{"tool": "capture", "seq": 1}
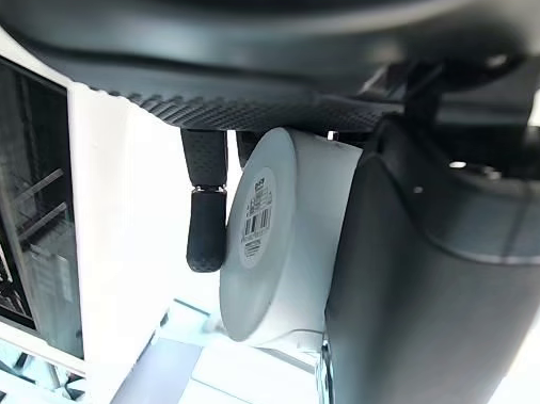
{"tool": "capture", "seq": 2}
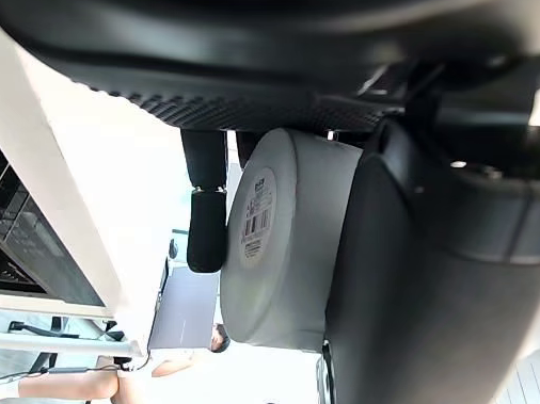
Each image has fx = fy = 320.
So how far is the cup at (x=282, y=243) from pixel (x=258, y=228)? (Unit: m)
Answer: Roughly 0.020m.
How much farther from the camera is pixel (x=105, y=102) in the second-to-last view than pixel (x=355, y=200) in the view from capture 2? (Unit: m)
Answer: 0.139m.
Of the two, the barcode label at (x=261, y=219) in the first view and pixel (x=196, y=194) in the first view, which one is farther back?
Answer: Pixel (x=196, y=194) in the first view.
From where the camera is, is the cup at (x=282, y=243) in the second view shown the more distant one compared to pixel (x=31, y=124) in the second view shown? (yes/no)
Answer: No.
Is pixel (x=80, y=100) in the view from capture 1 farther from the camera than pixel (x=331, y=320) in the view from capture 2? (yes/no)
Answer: Yes.
